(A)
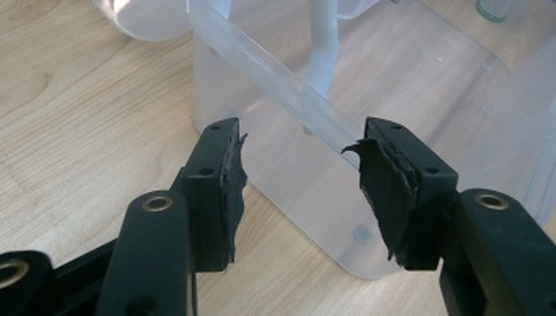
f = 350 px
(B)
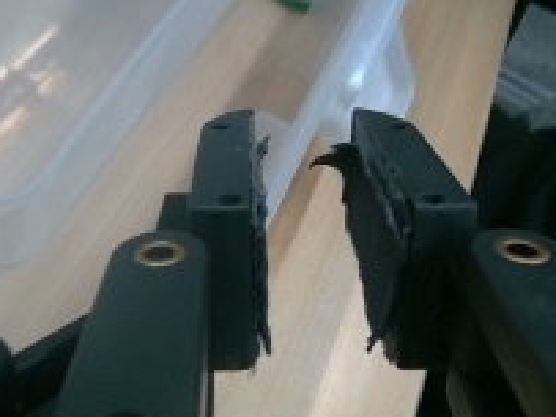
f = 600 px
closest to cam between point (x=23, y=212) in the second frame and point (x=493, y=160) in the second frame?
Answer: point (x=23, y=212) in the second frame
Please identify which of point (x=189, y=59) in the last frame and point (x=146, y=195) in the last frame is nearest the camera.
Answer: point (x=146, y=195) in the last frame
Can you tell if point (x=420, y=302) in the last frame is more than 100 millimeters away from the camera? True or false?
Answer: false
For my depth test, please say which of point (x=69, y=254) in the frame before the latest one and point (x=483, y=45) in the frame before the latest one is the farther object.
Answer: point (x=483, y=45) in the frame before the latest one
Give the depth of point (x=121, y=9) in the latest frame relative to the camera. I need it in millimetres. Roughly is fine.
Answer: 300 millimeters
